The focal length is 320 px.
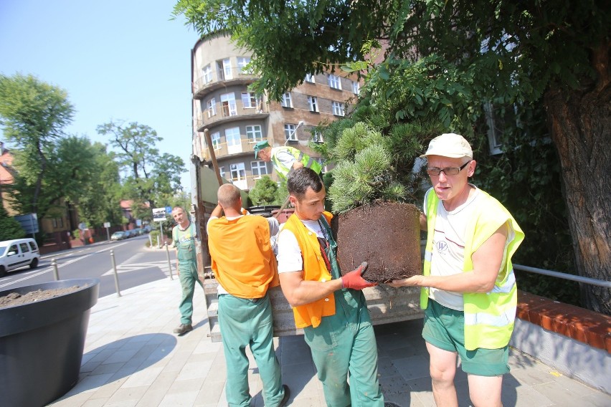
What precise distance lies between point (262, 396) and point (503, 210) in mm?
2638

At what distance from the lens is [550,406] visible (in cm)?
235

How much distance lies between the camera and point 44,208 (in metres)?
32.9

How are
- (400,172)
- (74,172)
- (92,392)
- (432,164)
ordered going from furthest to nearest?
(74,172) > (92,392) > (400,172) > (432,164)

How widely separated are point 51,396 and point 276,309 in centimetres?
251

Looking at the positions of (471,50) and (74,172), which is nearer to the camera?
(471,50)

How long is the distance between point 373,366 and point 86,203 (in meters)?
53.2

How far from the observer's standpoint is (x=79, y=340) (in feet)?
11.5

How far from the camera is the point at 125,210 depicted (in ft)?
233

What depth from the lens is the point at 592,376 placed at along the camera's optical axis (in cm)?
243

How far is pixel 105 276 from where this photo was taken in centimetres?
1329

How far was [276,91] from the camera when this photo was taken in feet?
12.8

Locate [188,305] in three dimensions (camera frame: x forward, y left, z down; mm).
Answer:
(4934, 1806, 1574)

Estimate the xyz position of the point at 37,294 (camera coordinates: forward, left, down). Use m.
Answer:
(3.48, 2.91, 0.99)

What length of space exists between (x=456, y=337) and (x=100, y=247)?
1454 inches

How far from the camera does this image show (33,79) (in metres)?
32.1

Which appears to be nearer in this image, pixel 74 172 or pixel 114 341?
pixel 114 341

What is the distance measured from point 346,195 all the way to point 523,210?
353 cm

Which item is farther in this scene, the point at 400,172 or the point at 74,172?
the point at 74,172

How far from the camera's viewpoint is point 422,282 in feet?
5.72

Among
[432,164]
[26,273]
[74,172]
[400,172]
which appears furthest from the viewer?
[74,172]

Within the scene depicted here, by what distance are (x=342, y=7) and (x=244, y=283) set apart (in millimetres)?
2817

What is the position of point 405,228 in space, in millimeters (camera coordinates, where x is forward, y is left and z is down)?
(1849, -577, 147)
